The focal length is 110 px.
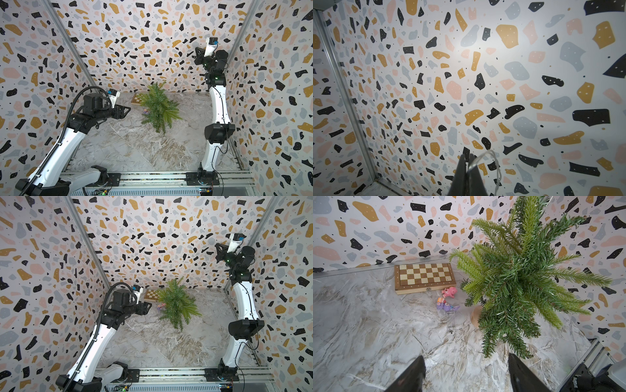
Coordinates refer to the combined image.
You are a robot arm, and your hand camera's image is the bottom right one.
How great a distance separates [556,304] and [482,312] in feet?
0.516

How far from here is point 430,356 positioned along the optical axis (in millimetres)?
368

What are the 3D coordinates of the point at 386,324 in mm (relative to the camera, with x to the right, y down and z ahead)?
(-278, 84, 378)

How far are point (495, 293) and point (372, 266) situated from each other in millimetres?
535

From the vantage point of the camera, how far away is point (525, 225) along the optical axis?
0.175 m

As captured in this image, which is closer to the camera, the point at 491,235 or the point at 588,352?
the point at 491,235

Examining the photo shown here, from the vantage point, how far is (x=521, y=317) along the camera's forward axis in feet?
0.814

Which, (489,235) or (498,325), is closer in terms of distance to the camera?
(489,235)

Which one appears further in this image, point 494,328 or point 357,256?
point 357,256

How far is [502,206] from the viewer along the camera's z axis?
560 millimetres

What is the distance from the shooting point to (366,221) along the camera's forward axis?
35.4cm

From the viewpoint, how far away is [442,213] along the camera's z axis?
450 millimetres

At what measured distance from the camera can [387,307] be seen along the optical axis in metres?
0.403

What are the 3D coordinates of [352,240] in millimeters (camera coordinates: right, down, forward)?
(-390, -184, 372)

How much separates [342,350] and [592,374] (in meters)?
0.954

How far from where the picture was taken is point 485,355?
234 millimetres

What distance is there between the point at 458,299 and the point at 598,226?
702 mm
